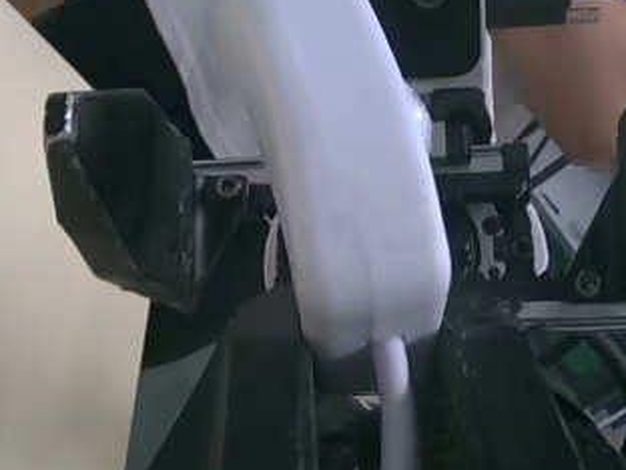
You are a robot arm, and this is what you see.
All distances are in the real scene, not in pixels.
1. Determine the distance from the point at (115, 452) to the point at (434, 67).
~25.2 centimeters
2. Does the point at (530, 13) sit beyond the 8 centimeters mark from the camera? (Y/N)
Y
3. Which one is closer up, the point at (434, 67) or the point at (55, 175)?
the point at (55, 175)
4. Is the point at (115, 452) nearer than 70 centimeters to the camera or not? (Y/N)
Y
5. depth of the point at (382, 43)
~8.4 centimeters
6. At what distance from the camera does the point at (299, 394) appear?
~7.2 centimeters
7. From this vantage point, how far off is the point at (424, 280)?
~7.7 centimeters
